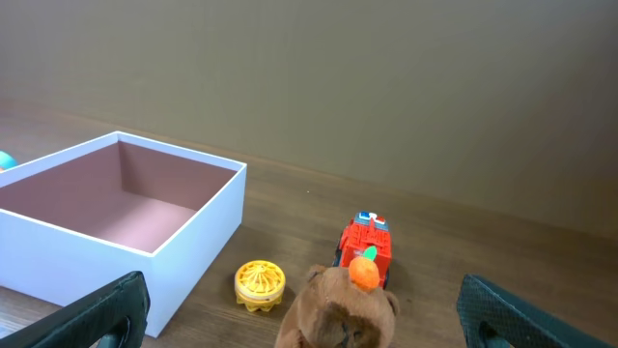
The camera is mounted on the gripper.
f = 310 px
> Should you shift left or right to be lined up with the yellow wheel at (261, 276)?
left
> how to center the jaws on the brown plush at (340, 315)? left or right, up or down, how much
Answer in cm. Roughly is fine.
right 2, down 8
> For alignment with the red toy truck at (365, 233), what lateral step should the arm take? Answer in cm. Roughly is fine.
right 6
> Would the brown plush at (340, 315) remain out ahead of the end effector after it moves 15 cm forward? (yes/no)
no
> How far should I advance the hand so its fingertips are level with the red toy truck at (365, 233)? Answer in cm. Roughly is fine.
22
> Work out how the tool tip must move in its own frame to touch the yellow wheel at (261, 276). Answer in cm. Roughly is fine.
left 5, down 16, forward 18
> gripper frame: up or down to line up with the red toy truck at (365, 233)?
down
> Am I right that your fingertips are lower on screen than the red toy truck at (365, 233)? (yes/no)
yes
